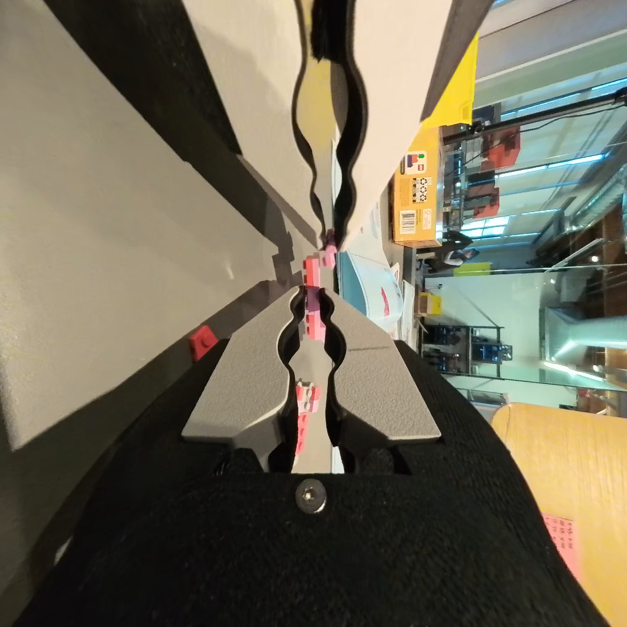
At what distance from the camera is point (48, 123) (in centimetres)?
6.7

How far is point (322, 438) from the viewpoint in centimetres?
21.3

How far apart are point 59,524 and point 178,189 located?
10.8 cm

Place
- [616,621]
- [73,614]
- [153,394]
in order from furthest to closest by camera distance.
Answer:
[616,621] > [153,394] > [73,614]

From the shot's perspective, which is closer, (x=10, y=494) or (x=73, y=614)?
(x=73, y=614)

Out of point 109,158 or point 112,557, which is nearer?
point 112,557

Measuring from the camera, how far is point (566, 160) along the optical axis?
415.5 centimetres

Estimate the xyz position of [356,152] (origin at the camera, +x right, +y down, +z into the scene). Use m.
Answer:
(0.015, -0.055, 0.089)

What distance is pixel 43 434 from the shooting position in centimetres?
6.8

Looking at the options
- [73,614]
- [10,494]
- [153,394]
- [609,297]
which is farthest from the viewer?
[609,297]

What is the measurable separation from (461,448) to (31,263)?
0.114 metres

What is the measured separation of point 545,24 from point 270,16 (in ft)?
12.539

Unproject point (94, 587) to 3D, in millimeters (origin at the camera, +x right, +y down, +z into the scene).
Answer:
(-33, 42, 40)

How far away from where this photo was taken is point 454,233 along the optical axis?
3394 millimetres

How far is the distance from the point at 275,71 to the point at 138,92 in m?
0.050

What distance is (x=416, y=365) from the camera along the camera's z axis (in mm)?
85

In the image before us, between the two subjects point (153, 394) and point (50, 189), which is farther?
point (153, 394)

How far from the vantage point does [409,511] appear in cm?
4.8

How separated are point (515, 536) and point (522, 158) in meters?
5.828

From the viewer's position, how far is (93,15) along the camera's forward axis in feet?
0.245

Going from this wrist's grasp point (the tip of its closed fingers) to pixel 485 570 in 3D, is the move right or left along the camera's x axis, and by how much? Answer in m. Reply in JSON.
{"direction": "right", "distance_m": 0.027}

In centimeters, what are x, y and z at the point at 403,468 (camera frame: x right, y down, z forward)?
(2.0, 3.5, 6.0)

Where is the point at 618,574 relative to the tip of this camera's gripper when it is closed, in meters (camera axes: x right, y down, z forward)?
(0.422, 0.375, 0.211)

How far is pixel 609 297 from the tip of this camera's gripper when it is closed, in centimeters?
634.5

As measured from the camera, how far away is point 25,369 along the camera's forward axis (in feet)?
0.212

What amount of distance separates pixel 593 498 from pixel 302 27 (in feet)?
2.064

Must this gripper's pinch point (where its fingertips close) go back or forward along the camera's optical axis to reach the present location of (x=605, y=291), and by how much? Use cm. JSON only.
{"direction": "forward", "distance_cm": 425.6}
